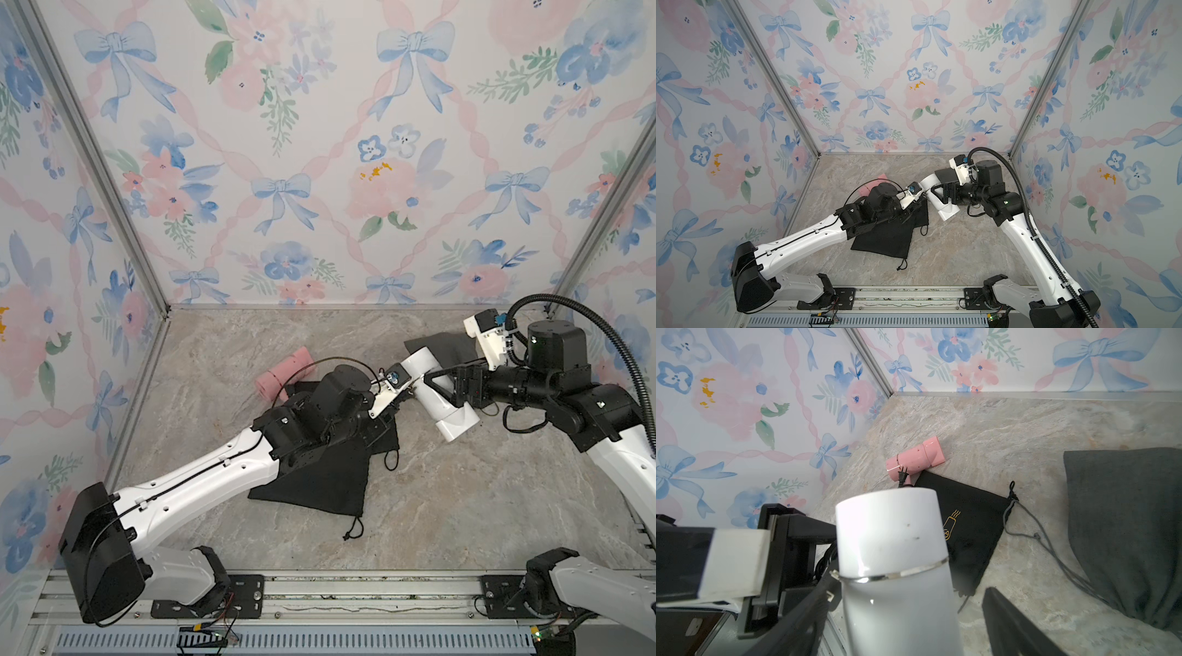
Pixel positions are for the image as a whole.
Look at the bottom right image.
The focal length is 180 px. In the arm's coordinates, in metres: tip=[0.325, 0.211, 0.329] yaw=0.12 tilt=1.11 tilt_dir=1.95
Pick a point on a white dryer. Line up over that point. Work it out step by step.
White dryer: pixel (889, 532)
Spot straight below the gripper: (989, 615)
Gap right in the picture ≈ 0.005 m, ignoring height (the point only appears left of the landing spot because of the viewpoint)
Gap up in the picture ≈ 0.022 m
Picture right, in the arm's axes = (cos(yaw), sin(yaw)) = (cos(0.12), sin(0.12)) = (0.993, 0.120)
Picture up, in the arm's axes = (-sin(yaw), cos(yaw)) = (-0.120, 0.993)
Move = gap right * picture right + gap up * picture up = 0.005 * (0.993, 0.120) + 0.022 * (-0.120, 0.993) = (0.002, 0.022) m
New position = tip + move = (0.325, 0.211) + (0.002, 0.022) = (0.327, 0.233) m
Length of the move = sqrt(0.002^2 + 0.022^2) = 0.022 m
Lined up already (within 0.02 m)? 0.022 >= 0.02, so no
